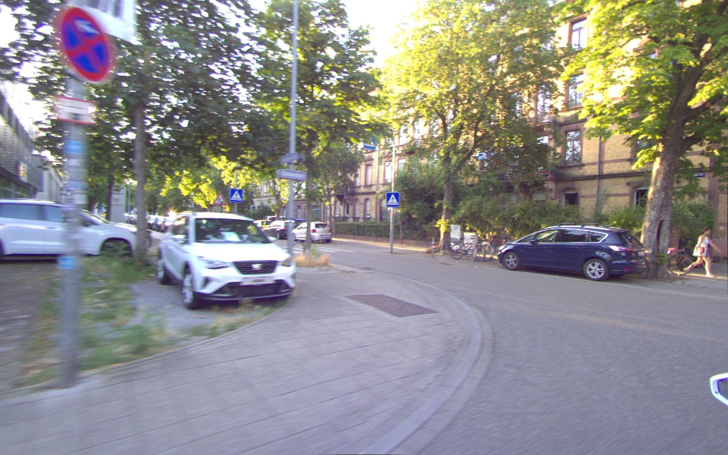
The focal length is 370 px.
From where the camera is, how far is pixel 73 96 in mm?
3239

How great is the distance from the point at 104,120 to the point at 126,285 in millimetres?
4580

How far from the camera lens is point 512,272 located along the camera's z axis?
12.4 m

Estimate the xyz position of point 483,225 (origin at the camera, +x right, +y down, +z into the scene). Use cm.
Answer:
(649, -26, 2084)

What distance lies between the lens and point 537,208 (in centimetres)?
1851

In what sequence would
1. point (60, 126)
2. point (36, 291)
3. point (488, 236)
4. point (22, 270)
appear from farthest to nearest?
point (488, 236) → point (22, 270) → point (36, 291) → point (60, 126)

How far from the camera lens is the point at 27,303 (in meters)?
5.72

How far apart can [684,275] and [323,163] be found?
2042 centimetres

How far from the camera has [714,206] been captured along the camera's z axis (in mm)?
18618

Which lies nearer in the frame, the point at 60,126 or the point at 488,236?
the point at 60,126

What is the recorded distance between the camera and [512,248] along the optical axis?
1390 centimetres

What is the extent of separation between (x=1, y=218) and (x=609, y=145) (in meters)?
27.0

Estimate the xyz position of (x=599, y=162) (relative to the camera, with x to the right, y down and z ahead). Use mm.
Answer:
(14034, -3927, 22492)

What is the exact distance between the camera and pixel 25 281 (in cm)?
713

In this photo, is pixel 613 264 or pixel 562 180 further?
pixel 562 180

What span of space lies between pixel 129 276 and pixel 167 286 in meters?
1.41

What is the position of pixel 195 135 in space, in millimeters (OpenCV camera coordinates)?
(-4666, -2480, 10173)

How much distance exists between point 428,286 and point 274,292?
435 centimetres

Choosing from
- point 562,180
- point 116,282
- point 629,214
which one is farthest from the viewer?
point 562,180

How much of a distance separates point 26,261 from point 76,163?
8508 millimetres

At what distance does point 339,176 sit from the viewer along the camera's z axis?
2862 centimetres

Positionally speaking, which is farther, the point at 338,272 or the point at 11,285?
the point at 338,272

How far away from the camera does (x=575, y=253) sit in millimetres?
12100
